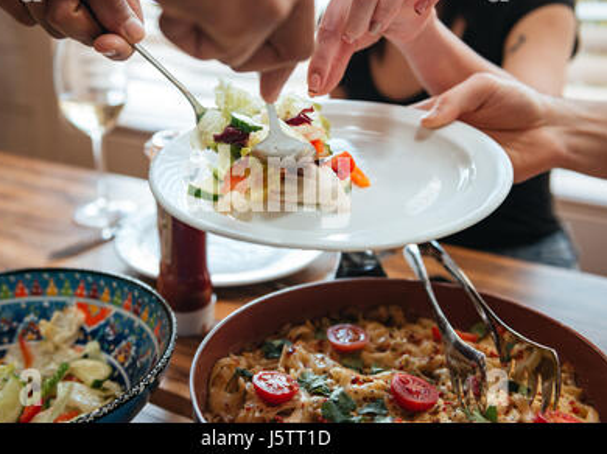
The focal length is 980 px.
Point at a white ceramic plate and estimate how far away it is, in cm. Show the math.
Position in the image: (383, 209)
Edges: (159, 202), (511, 171)
Span in the image = √((511 - 159)² + (202 - 171)²) = 353 px
True span ≈ 25.8 cm
Depth = focal length · true span / span in the image = 980 · 25.8 / 353 = 71.6 cm
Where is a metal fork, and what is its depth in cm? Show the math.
Position in the image: (509, 339)
Edges: (428, 243), (557, 401)
Span in the image = √((557 - 428)² + (401 - 243)²) = 204 px
True span ≈ 13.9 cm
Depth = focal length · true span / span in the image = 980 · 13.9 / 204 = 66.8 cm
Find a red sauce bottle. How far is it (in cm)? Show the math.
Position in the image: (182, 263)
Edges: (156, 134), (196, 333)
Span in the image = √((196 - 156)² + (333 - 134)²) = 203 px
True span ≈ 17.2 cm
Depth = focal length · true span / span in the image = 980 · 17.2 / 203 = 83.0 cm
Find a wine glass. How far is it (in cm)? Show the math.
Position in the image: (92, 117)
Edges: (81, 44), (108, 226)
Span in the image = √((108 - 81)² + (226 - 44)²) = 184 px
True span ≈ 21.0 cm
Depth = focal length · true span / span in the image = 980 · 21.0 / 184 = 111.8 cm
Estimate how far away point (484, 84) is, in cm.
91.0
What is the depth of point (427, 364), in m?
0.71
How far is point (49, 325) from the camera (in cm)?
78.2
